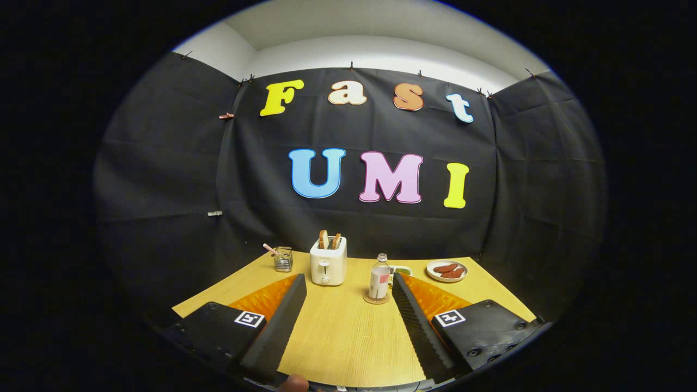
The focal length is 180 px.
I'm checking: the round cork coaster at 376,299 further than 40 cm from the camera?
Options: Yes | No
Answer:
Yes
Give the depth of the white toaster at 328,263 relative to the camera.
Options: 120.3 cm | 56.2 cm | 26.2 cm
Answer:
56.2 cm
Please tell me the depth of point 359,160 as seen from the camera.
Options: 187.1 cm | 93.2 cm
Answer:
93.2 cm
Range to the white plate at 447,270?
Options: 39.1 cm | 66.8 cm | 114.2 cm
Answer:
66.8 cm
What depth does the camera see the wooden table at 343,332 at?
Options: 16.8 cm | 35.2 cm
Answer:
35.2 cm
